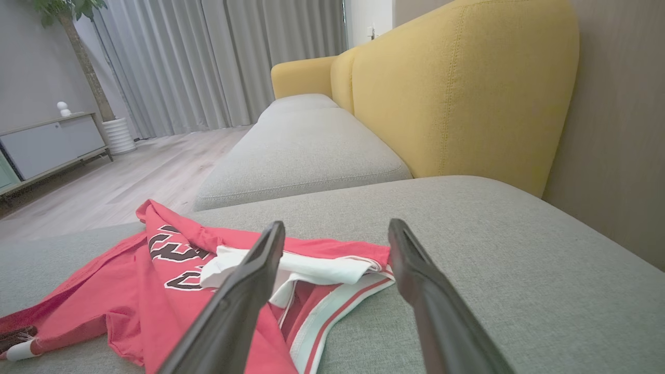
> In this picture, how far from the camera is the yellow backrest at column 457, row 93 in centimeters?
51.5
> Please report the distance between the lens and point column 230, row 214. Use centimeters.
40.8
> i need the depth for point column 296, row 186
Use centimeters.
60.3
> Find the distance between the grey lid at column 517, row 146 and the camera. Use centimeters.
No grey lid in this image
